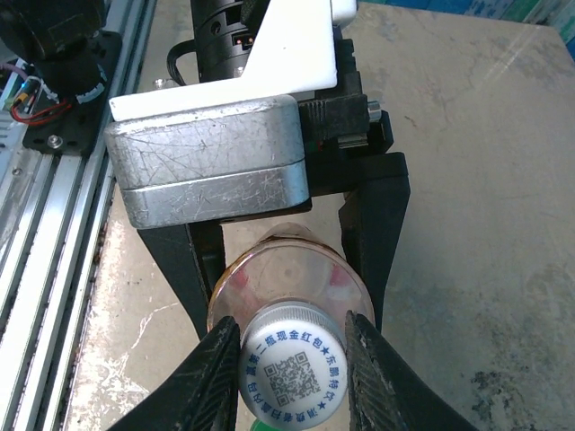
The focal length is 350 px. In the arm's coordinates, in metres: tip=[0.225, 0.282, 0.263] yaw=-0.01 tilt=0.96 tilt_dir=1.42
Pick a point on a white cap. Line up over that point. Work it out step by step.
White cap: pixel (292, 381)
Spot straight below the gripper: (293, 333)
Offset right in the image ≈ -0.001 m
Offset up in the image ≈ -0.012 m
Image right, in the arm's axes = (cos(yaw), sin(yaw)) = (cos(-0.01), sin(-0.01)) = (1.000, -0.010)
Image up, in the arm's axes = (-sin(yaw), cos(yaw)) = (0.010, 1.000)
Move = offset right × image right + offset up × image up = -0.001 × (1.000, -0.010) + (-0.012) × (0.010, 1.000) = (-0.001, -0.012) m
Goal = tip + move = (0.225, 0.282) + (-0.001, -0.012) = (0.224, 0.270) m
Distance to move = √((-0.001)² + (-0.012)²) = 0.012 m
Lined up already (within 0.02 m)? 0.012 < 0.02, so yes
